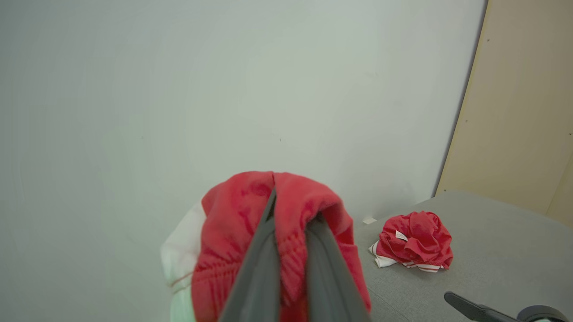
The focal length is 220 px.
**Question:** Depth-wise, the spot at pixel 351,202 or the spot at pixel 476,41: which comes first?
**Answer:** The closer one is the spot at pixel 351,202.

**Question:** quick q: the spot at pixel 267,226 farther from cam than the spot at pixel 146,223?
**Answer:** no

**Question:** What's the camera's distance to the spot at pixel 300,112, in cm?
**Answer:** 70.3 centimeters from the camera.

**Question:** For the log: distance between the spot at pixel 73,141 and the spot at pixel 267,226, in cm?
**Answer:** Somewhere around 52.5 centimeters.

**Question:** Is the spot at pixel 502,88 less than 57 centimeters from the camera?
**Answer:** no

